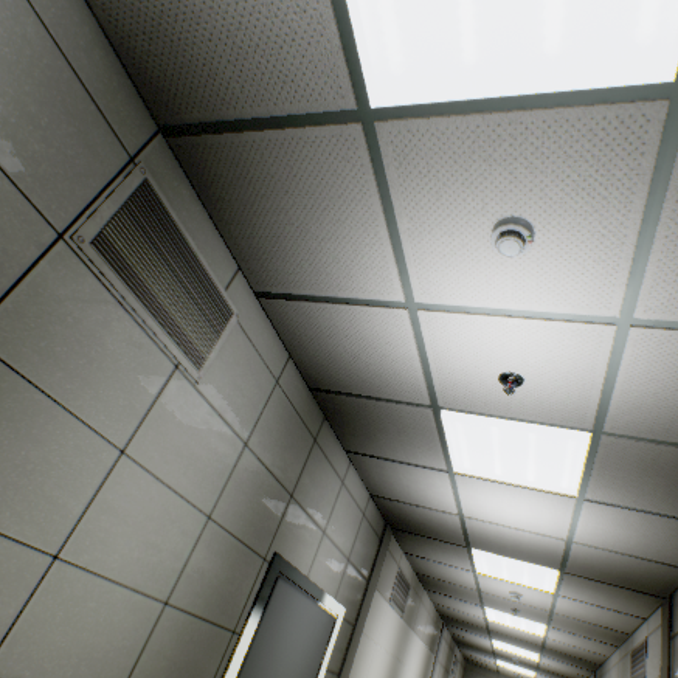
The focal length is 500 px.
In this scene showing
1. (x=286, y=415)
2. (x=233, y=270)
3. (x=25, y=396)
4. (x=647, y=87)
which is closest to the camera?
(x=647, y=87)

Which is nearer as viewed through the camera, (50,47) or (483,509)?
(50,47)

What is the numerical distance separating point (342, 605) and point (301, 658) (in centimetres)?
77

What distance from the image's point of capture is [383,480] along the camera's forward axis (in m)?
4.70

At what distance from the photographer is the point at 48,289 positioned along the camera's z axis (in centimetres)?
192

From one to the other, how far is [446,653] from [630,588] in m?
7.84

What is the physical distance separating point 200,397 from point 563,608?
6002 millimetres

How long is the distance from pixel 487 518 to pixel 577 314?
2.98 meters

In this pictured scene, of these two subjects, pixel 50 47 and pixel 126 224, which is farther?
pixel 126 224

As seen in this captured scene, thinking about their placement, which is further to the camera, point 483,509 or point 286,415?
point 483,509

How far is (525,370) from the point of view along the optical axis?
2.68 m

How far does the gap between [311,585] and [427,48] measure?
12.8 feet

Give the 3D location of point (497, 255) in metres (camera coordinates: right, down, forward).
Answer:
(0.69, -0.35, 2.16)

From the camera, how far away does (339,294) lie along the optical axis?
275 cm

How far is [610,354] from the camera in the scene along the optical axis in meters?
2.38

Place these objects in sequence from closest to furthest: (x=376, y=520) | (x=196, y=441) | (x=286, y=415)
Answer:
1. (x=196, y=441)
2. (x=286, y=415)
3. (x=376, y=520)

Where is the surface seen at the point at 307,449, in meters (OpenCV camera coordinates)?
(-0.24, 0.88, 3.86)

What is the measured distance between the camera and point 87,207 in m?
2.05

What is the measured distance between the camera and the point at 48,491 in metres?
1.96

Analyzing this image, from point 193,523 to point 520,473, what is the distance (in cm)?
237

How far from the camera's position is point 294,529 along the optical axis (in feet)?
12.4

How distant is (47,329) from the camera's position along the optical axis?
6.31ft

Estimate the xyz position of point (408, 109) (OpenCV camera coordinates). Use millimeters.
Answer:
(253, -803, 1837)
